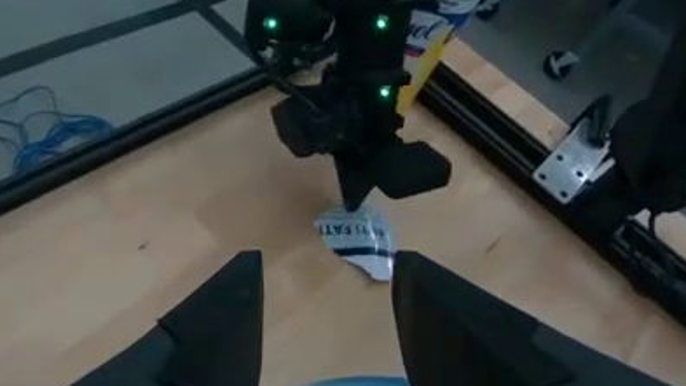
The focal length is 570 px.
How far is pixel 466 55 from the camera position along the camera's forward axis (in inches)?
32.82

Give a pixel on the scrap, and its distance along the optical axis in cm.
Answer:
[356, 240], 55.2 cm

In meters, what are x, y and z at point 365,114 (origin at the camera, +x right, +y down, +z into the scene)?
(0.018, -0.067, 0.483)

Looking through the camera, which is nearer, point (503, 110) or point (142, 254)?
point (142, 254)

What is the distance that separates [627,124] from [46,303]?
0.590m

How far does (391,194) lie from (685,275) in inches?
16.74

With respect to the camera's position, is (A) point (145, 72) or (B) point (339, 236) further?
(A) point (145, 72)

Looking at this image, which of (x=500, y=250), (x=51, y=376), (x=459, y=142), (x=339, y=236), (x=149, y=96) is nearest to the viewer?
(x=51, y=376)

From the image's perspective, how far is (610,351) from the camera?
23.59 inches

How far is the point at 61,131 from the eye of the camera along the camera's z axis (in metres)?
1.523

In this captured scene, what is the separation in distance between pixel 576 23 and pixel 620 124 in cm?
275.1

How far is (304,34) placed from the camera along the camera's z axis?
1.442ft

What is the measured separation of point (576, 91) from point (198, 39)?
67.05 inches

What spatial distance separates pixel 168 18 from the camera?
78.43 inches

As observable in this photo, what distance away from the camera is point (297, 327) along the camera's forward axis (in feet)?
1.576

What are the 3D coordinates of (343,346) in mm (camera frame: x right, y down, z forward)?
(-1, 130, 486)

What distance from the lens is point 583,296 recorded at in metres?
0.634

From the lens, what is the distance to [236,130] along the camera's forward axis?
589 mm
